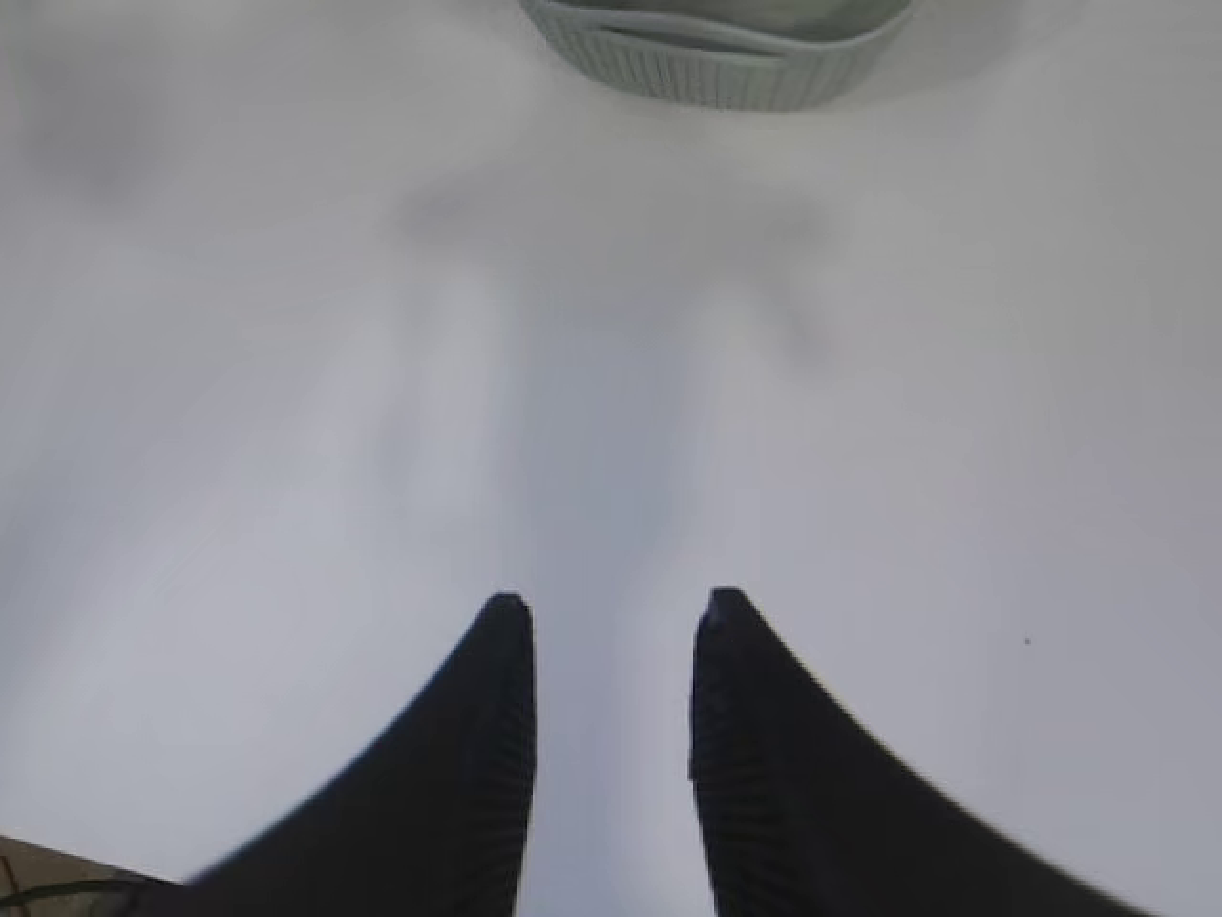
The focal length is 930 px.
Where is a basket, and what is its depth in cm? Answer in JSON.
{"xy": [716, 58], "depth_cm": 31.9}
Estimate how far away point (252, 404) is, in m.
0.405
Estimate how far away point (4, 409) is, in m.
0.416
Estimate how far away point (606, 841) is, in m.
0.378
